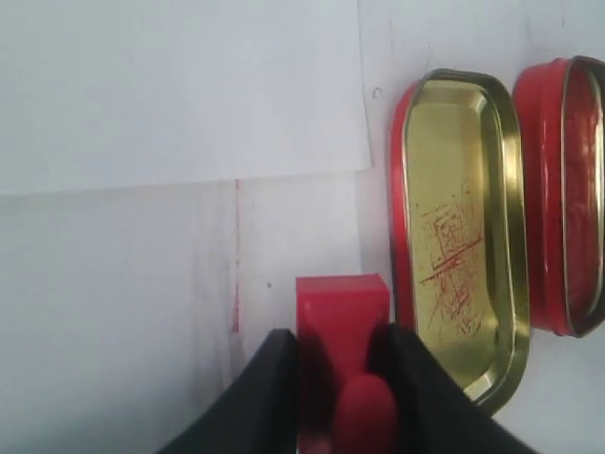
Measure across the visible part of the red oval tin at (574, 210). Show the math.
Real span ≈ 13.2 cm
Endpoints: (563, 59), (584, 333)
Span in pixels = √((584 - 563)² + (333 - 59)²) = 275 px
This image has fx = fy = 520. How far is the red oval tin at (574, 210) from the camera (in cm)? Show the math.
Depth = focal length × real span / span in pixels = 520 × 13.2 / 275 = 25.0 cm
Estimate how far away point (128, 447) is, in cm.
11.3
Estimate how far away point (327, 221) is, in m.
0.156
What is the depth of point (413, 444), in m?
0.086
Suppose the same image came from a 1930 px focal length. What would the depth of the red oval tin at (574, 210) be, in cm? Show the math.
Depth = focal length × real span / span in pixels = 1930 × 13.2 / 275 = 92.6 cm
